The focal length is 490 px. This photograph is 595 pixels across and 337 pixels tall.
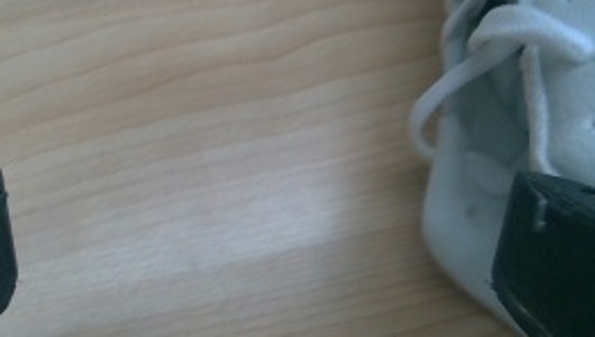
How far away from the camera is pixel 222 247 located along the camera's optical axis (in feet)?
0.46

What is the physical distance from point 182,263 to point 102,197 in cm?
3.1

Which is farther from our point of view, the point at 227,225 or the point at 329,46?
the point at 329,46

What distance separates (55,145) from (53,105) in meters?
0.01

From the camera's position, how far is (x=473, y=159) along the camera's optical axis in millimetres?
135

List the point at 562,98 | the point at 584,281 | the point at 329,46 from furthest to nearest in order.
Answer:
1. the point at 329,46
2. the point at 562,98
3. the point at 584,281

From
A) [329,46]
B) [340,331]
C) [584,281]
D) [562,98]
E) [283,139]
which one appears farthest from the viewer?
[329,46]

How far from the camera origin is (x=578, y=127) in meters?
0.10

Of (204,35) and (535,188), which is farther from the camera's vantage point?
(204,35)

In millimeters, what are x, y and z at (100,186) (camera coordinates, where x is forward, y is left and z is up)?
(141, 59, -5)

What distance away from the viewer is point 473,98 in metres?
0.14

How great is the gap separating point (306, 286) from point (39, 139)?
9.3 centimetres

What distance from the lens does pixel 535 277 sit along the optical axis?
3.20 inches

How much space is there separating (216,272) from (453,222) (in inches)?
2.59

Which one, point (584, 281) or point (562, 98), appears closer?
point (584, 281)

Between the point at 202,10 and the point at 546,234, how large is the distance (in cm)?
14.4

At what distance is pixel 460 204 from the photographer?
136 mm

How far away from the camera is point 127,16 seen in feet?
0.57

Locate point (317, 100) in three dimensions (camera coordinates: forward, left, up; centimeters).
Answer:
(17.4, -0.6, 2.3)

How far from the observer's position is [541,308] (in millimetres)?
81

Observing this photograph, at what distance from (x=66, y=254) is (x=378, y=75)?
0.12m

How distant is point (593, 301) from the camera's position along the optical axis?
2.89 inches

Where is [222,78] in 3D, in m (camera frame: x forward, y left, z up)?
(0.169, 0.026, 0.031)
